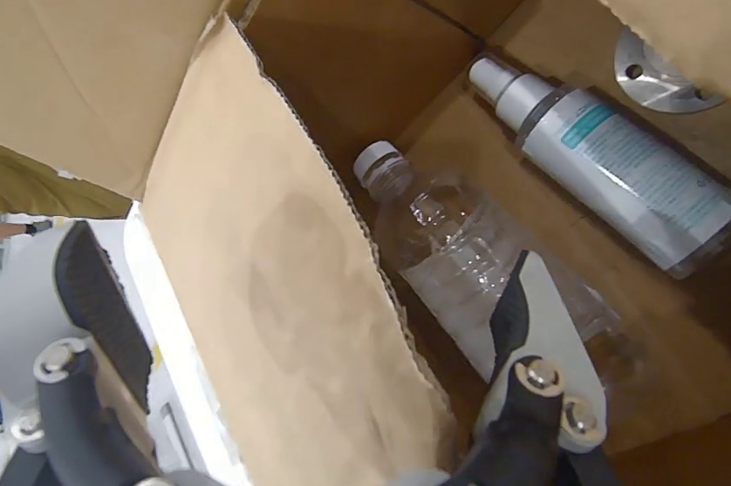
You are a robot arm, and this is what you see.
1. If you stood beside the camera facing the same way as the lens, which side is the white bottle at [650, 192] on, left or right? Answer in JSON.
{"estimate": "right"}
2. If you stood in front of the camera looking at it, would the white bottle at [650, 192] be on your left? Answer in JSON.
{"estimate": "yes"}
